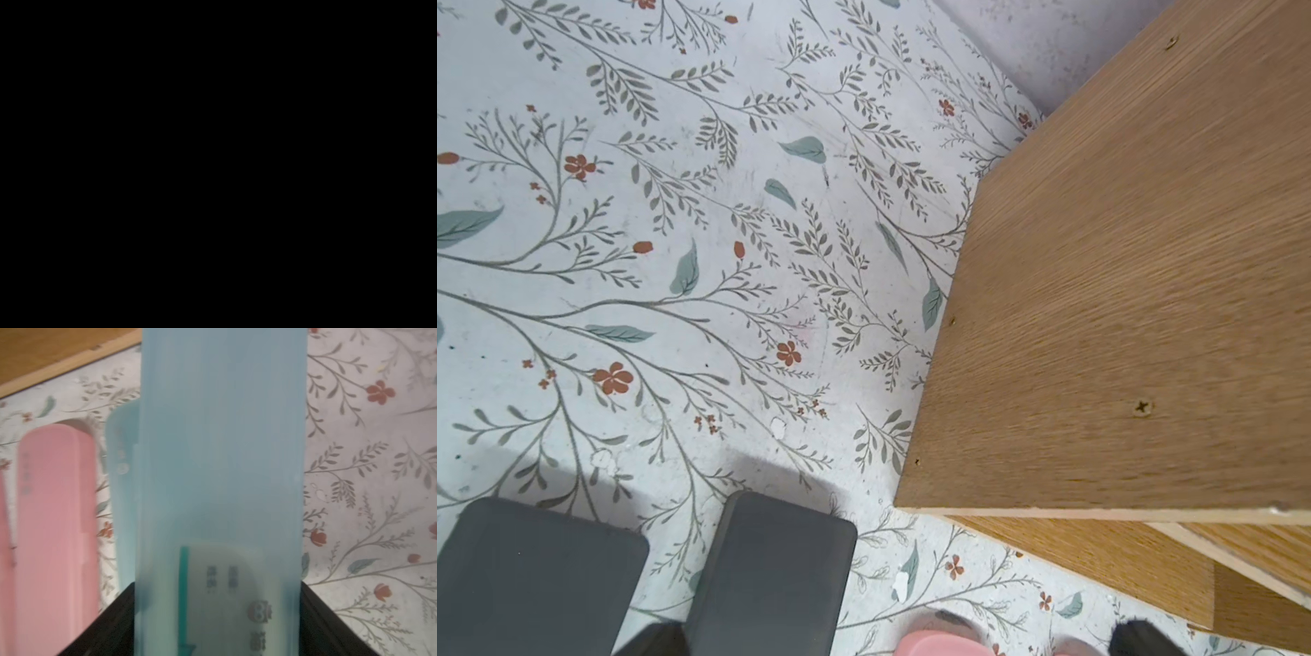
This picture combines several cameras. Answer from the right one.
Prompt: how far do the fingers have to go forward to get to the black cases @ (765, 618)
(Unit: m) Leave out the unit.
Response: 0.086

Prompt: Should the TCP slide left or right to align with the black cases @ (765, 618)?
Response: left

